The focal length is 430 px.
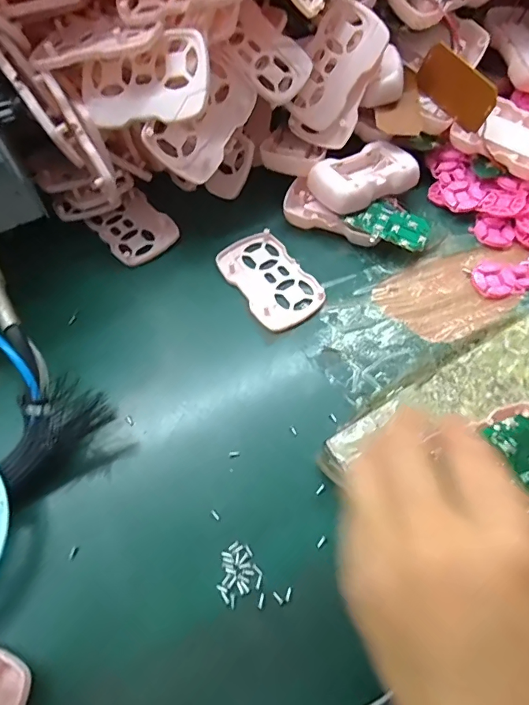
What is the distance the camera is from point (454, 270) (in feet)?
1.137

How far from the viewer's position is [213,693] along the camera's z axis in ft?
0.732

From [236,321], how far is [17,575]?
20.2cm

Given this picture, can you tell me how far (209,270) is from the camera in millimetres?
341

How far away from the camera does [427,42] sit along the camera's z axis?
35.6 centimetres

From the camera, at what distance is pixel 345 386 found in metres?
0.295

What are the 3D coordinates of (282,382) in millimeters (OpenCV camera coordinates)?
(12, 20, 296)

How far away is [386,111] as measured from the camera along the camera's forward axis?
35.5 centimetres

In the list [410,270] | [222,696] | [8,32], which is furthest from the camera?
[410,270]

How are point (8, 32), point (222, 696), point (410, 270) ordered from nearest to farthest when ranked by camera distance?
point (222, 696), point (8, 32), point (410, 270)

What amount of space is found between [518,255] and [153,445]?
0.318 meters

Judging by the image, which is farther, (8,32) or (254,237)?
(254,237)

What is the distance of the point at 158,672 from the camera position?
0.226m

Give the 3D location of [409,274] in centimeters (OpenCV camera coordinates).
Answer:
(11.6, -6.3, 34.4)

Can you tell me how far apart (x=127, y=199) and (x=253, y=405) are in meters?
0.222

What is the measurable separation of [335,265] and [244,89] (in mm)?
144

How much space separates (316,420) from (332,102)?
253 mm

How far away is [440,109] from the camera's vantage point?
0.362m

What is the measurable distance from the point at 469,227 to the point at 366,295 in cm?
11.9

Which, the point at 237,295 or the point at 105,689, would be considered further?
the point at 237,295

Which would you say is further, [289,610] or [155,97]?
[155,97]

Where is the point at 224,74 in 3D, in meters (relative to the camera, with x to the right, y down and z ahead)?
(-0.028, -0.199, 0.305)

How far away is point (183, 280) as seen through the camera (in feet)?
1.115
